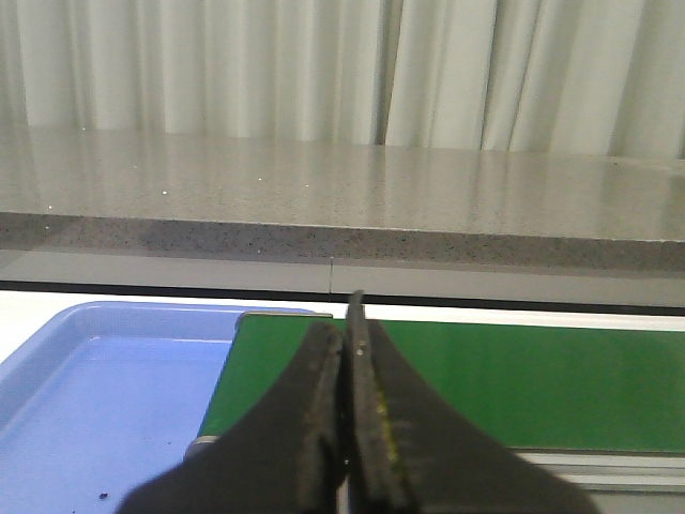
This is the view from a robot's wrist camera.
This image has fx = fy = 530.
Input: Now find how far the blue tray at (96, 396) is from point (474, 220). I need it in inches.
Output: about 17.7 in
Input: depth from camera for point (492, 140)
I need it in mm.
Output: about 1056 mm
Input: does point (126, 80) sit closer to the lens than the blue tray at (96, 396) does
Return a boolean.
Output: false
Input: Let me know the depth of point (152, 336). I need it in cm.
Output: about 52.6 cm
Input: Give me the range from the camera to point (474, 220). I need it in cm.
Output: about 65.4 cm
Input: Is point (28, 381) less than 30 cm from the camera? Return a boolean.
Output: false
